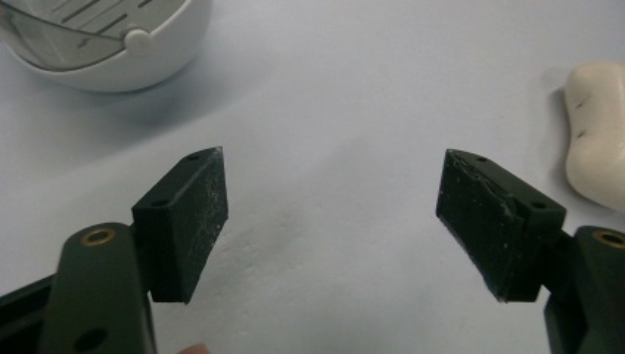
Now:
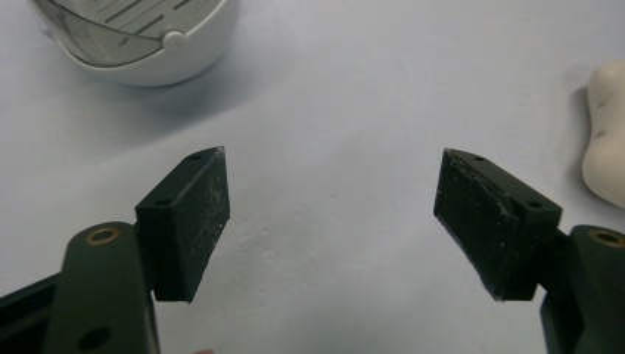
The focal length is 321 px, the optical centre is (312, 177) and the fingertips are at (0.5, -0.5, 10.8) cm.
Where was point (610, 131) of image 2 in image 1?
[590, 131]
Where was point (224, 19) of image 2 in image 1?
[193, 18]
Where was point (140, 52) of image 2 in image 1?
[100, 54]
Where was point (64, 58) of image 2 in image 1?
[13, 62]
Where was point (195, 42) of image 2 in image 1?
[161, 41]
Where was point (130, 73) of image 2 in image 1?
[89, 77]
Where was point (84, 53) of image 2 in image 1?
[36, 57]
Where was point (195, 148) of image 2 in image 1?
[172, 156]
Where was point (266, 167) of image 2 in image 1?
[246, 177]
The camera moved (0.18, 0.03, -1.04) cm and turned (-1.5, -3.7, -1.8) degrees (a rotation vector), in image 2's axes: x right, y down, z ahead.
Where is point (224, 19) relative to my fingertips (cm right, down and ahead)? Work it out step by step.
In image 1: (193, 18)
Lens distortion: small
Without the rotation = (193, 18) rotated by (1.5, 3.7, 1.8) degrees = (220, 8)
Parallax in y = 8 − 19 = -11 px
Pixels from centre = 8 − 177 = -169 px
Depth = (focal length × move down − pixels from centre × move ahead) ÷ parallax = (321 × 0.03 − (-169) × (-1.04)) ÷ (-11) = (9.63 − 175.76) ÷ (-11) = -166.13 ÷ (-11) = 15.1 cm
Right of the camera = (x − centre x) × depth ÷ focal length = (224 − 312) × 15.1 ÷ 321 = -4.1 cm
Down from the camera = (y − centre y) × depth ÷ focal length = (19 − 177) × 15.1 ÷ 321 = -7.4 cm
From the fingertips = (right, down, depth) − fingertips = (-4.1, -7.4, 15.1) − (0.5, -0.5, 10.8) = (-4.6, -6.9, 4.3) cm
Is that point where the fingertips would close? no
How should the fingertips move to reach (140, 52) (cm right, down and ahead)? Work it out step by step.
In image 1: (100, 54)
Lens distortion: small
Without the rotation = (100, 54) rotated by (1.5, 3.7, 1.8) degrees = (130, 43)
Parallax in x = 130 − 140 = -10 px
Pixels from centre = 130 − 312 = -182 px
Depth = (focal length × move right − pixels from centre × move ahead) ÷ parallax = (321 × 0.18 − (-182) × (-1.04)) ÷ (-10) = (57.78 − 189.28) ÷ (-10) = -131.5 ÷ (-10) = 13.2 cm
Right of the camera = (x − centre x) × depth ÷ focal length = (140 − 312) × 13.2 ÷ 321 = -7.1 cm
Down from the camera = (y − centre y) × depth ÷ focal length = (52 − 177) × 13.2 ÷ 321 = -5.1 cm
From the fingertips = (right, down, depth) − fingertips = (-7.1, -5.1, 13.2) − (0.5, -0.5, 10.8) = (-7.6, -4.6, 2.4) cm
Is that point where the fingertips would close? no
